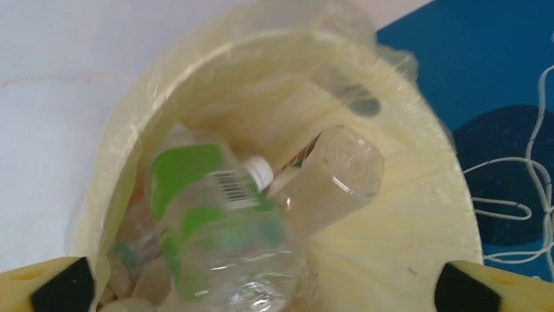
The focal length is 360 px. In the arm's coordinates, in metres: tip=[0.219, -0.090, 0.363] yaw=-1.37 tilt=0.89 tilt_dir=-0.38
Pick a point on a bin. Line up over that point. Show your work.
Bin: pixel (242, 38)
Where the gripper would land: (75, 242)
Offset right in the image ≈ 0.024 m
Offset up in the image ≈ 0.103 m
Image right, in the arm's axes = (cos(yaw), sin(yaw)) = (cos(-1.37), sin(-1.37)) = (0.199, -0.980)
Image up, in the arm's axes = (-sin(yaw), cos(yaw)) = (0.980, 0.199)
Move = offset right × image right + offset up × image up = 0.024 × (0.199, -0.980) + 0.103 × (0.980, 0.199) = (0.106, -0.003) m
Goal = tip + move = (0.219, -0.090) + (0.106, -0.003) = (0.325, -0.093) m
Distance to move = √(0.106² + (-0.003)²) = 0.106 m
Lined up to begin with (within 0.02 m)? 0.106 ≥ 0.02, so no
